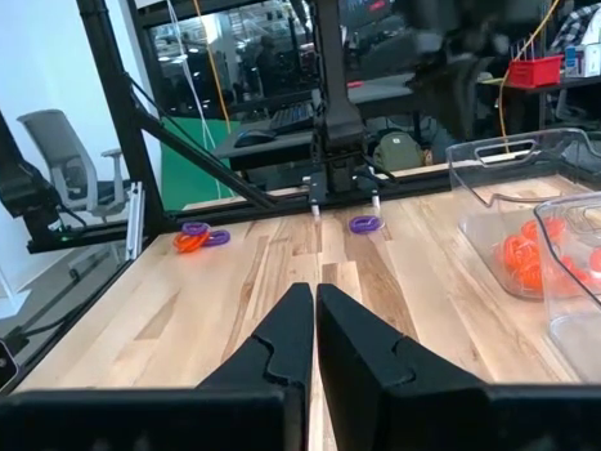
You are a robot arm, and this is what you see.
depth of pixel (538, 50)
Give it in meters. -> 2.642 m.
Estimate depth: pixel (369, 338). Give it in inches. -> 3.0 in.
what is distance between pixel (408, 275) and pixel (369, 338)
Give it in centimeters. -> 43.4 cm.
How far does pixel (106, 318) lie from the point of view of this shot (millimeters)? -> 516 mm.
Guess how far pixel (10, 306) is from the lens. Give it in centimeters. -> 243.0 cm.
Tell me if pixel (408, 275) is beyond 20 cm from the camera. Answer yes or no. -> Yes.
